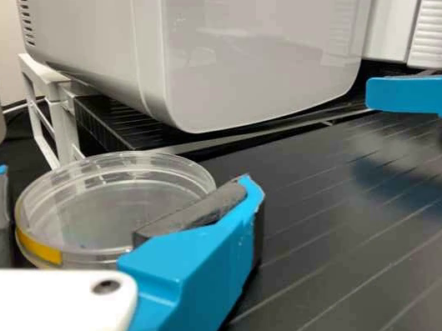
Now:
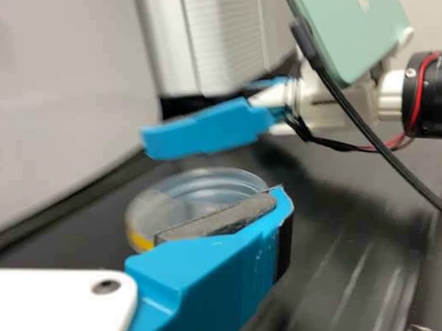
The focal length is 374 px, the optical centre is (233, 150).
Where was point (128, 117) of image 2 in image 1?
[336, 67]
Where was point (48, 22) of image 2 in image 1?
out of view
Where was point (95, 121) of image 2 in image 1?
[315, 60]
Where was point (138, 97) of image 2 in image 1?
[348, 51]
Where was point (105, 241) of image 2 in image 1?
[331, 165]
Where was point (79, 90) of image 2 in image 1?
[315, 25]
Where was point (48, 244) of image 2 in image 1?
[272, 152]
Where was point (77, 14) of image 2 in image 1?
out of view
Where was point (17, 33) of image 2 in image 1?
out of view
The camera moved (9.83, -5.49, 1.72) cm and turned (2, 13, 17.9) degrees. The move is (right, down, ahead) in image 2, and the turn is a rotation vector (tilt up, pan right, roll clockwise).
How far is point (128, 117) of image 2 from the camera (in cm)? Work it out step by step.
In image 1: (336, 67)
Lens distortion: small
Corrected for the turn = (336, 67) rotated by (-2, -13, -17.9) degrees = (222, 69)
Shift in x = 222 - 128 = 94 px
Pixels from centre = 222 - 233 = -11 px
Depth = (focal length * move right - pixels from centre * move ahead) / shift = (374 * 9.83 - (-11) * 1.72) / 94 = (3676.42 - (-18.92)) / 94 = 3695.34 / 94 = 39.3 cm
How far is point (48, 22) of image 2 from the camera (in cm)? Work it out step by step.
In image 1: out of view, so can't triangulate
Estimated depth ~ 31.0 cm
